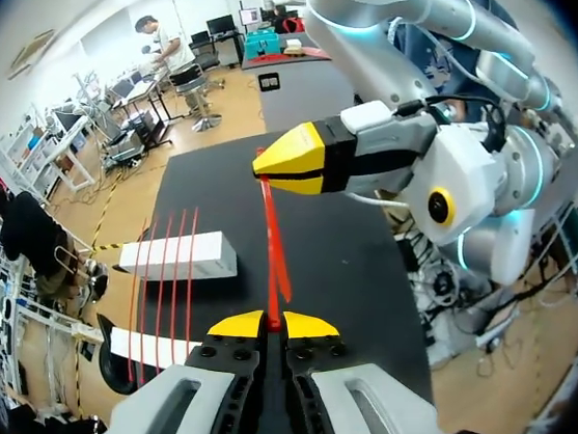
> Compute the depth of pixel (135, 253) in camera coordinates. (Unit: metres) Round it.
0.42 metres
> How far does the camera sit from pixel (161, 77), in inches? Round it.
72 inches
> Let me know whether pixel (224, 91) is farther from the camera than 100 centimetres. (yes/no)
Yes
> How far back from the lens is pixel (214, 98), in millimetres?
2831 millimetres
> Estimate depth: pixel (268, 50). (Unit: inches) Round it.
55 inches
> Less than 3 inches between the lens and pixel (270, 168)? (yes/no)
No
